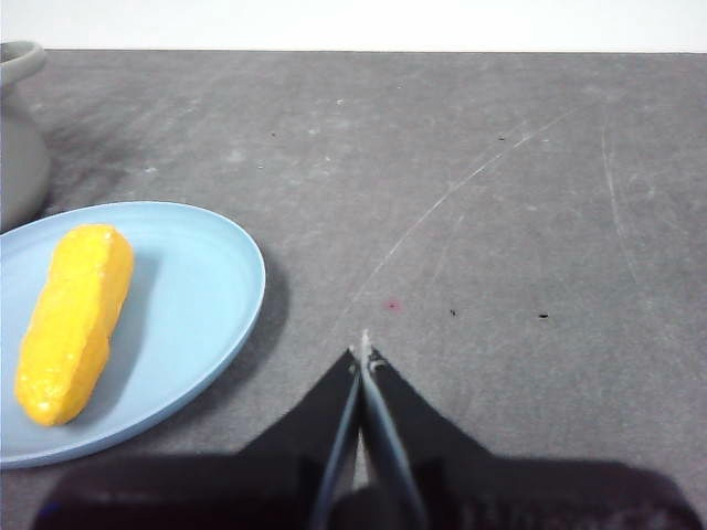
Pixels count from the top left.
Prompt: Report the depth value at the plate at pixel x=211, y=287. Tell me briefly.
Response: In camera coordinates, the plate at pixel x=211, y=287 has a depth of 31.0 centimeters.

Prompt: Report the depth value at the corn at pixel x=73, y=318. Tell me briefly.
Response: In camera coordinates, the corn at pixel x=73, y=318 has a depth of 24.5 centimeters.

Prompt: Report the depth value at the spot at x=673, y=17. Tell me briefly.
Response: In camera coordinates, the spot at x=673, y=17 has a depth of 64.2 centimeters.

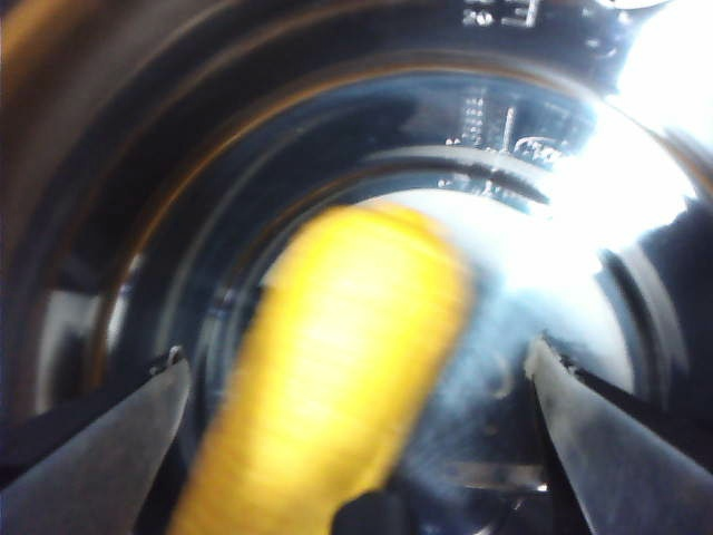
Prompt: Report the depth value at the spot at x=693, y=389. Tell me briefly.
Response: In camera coordinates, the spot at x=693, y=389 has a depth of 11.8 centimeters.

Prompt: Report the depth value at the corn at pixel x=334, y=391. Tell me briefly.
Response: In camera coordinates, the corn at pixel x=334, y=391 has a depth of 11.4 centimeters.

Prompt: Report the depth value at the spot at x=60, y=153. Tell me briefly.
Response: In camera coordinates, the spot at x=60, y=153 has a depth of 11.9 centimeters.

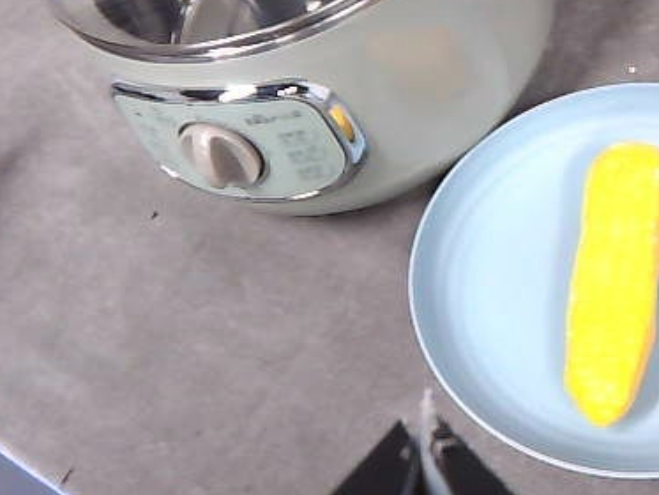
Prompt: Report the depth value at the steamer at pixel x=318, y=22. Tell me briefly.
Response: In camera coordinates, the steamer at pixel x=318, y=22 has a depth of 32.8 centimeters.

Prompt: Report the depth value at the corn at pixel x=619, y=278. Tell me briefly.
Response: In camera coordinates, the corn at pixel x=619, y=278 has a depth of 32.7 centimeters.

Prompt: Report the depth value at the spot at x=645, y=253. Tell me briefly.
Response: In camera coordinates, the spot at x=645, y=253 has a depth of 32.8 centimeters.

